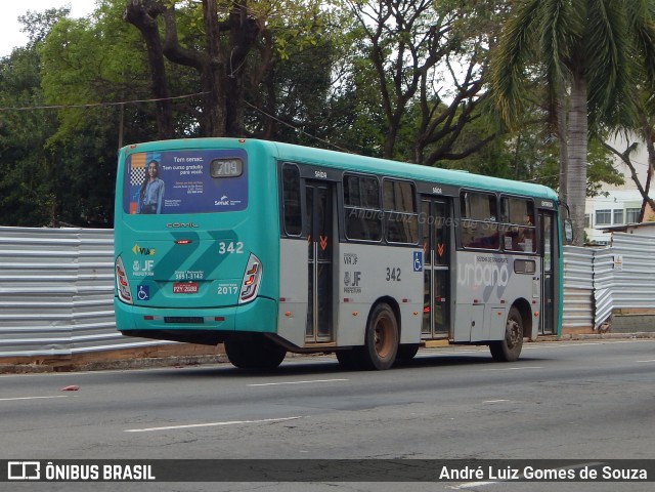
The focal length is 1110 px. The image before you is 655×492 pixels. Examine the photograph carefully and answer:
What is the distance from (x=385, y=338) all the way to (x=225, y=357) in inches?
142

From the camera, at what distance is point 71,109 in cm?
4938

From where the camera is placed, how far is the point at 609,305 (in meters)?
32.6

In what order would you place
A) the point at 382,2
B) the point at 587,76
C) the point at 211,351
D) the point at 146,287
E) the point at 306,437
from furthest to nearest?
the point at 382,2 > the point at 587,76 > the point at 211,351 > the point at 146,287 > the point at 306,437

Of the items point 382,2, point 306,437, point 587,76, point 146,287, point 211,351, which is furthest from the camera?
point 382,2

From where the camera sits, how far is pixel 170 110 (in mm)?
35438

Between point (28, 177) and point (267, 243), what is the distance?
4578cm

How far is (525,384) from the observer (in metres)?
15.6

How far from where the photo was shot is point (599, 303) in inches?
1261

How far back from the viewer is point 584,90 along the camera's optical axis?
97.6 ft

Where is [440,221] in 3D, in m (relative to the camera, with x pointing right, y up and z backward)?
(1.93, 0.41, -19.03)

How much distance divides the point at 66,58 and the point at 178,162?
1417 inches

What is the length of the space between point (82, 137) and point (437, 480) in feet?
151

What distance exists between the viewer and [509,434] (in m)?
10.8

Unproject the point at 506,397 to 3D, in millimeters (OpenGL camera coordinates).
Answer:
(2237, -1891, -13953)

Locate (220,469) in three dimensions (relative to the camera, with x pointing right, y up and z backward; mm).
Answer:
(-799, -1672, -8328)

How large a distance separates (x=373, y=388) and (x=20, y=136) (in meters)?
45.8

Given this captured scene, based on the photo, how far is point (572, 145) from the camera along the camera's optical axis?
30.1 meters

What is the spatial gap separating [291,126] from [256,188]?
103ft

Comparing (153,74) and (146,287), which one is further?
(153,74)

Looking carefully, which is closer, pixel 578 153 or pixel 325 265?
pixel 325 265

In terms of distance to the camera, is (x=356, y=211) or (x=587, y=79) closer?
(x=356, y=211)

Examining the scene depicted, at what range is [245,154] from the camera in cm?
1530
